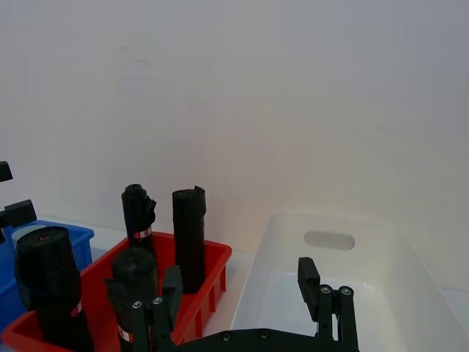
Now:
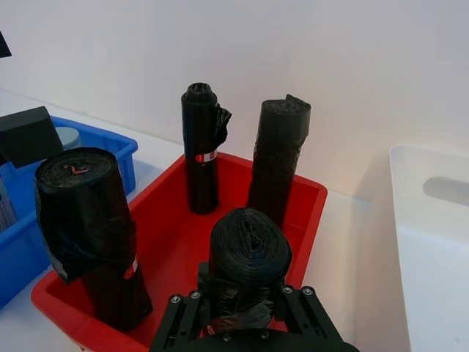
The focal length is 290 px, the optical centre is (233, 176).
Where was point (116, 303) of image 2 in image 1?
[63, 339]
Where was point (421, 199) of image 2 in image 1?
[306, 249]
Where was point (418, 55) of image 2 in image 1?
[277, 153]
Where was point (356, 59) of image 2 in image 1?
[242, 159]
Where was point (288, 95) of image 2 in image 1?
[195, 186]
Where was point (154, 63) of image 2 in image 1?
[110, 173]
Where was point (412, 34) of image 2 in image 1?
[269, 142]
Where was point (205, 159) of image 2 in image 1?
[141, 236]
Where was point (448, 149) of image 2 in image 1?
[316, 211]
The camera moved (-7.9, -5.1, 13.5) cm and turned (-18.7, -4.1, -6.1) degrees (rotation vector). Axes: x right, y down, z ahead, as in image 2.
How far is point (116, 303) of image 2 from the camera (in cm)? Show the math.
Same point in image 1: (63, 339)
Lens distortion: small
Without the rotation = (63, 339) rotated by (18.7, 4.1, 6.1) degrees = (96, 212)
Disparity in y = 212 - 303 = -91 px
Pixels from centre = 212 - 176 = 36 px
Depth = (focal length · move down - pixels from centre · move ahead) / disparity = (290 · (-5.1) - 36 · 13.5) / (-91) = (-1479 - 486) / (-91) = -1965 / (-91) = 21.6 cm
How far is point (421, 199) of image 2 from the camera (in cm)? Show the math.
Same point in image 1: (306, 249)
Lens distortion: small
Without the rotation = (306, 249) rotated by (18.7, 4.1, 6.1) degrees = (323, 162)
Disparity in x = 323 - 421 = -98 px
Pixels from centre = 323 - 233 = 90 px
Depth = (focal length · move right - pixels from centre · move ahead) / disparity = (290 · (-7.9) - 90 · 13.5) / (-98) = (-2291 - 1215) / (-98) = -3506 / (-98) = 35.8 cm
